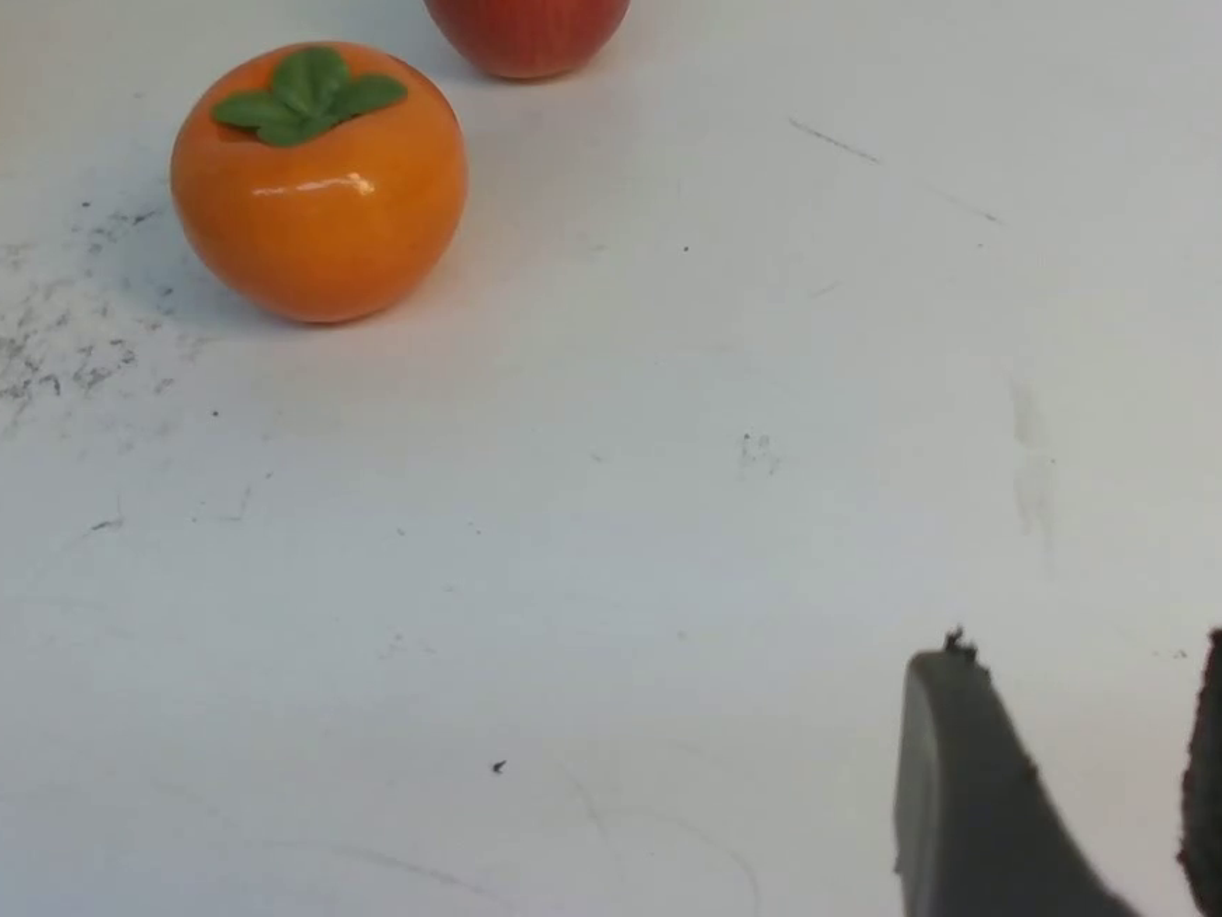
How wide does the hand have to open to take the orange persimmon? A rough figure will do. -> 8 centimetres
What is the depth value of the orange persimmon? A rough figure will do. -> 33 centimetres
